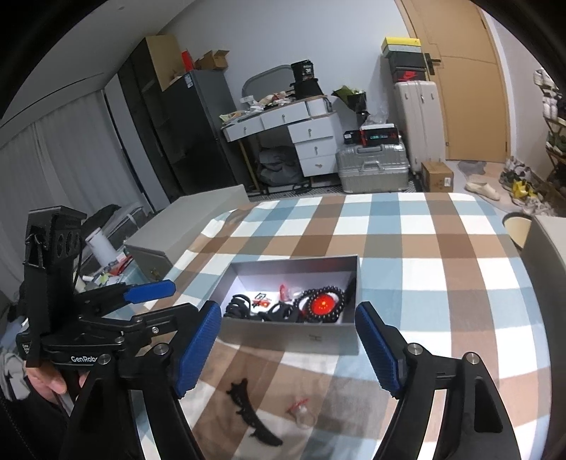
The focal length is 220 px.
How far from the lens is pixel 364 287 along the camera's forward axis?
0.933ft

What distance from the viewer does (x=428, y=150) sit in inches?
47.16

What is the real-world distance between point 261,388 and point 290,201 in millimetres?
476

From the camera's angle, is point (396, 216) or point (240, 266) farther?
point (396, 216)

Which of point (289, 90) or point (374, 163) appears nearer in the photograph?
point (374, 163)

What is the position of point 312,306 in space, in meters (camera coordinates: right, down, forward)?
(0.028, 0.075, 0.261)

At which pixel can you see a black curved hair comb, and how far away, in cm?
[249, 414], 17.9 cm

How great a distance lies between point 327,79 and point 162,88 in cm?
169.2

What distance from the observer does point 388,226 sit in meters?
0.372

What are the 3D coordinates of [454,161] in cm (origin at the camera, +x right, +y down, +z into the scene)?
(155.6, -79.9, 150.7)

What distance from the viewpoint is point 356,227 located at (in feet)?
1.322

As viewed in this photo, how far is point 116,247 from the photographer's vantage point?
50.25 inches

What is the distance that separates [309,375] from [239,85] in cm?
246.5

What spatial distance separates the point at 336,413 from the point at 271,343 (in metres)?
0.109

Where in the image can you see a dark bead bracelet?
(320,306)

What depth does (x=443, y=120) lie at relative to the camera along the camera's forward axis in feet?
4.443

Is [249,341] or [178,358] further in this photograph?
[249,341]

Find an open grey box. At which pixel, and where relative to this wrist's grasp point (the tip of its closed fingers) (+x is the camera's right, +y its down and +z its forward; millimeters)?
(294,338), offset (4, 59, 83)

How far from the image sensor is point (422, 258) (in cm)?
28.7

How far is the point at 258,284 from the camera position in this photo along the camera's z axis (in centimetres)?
32.4
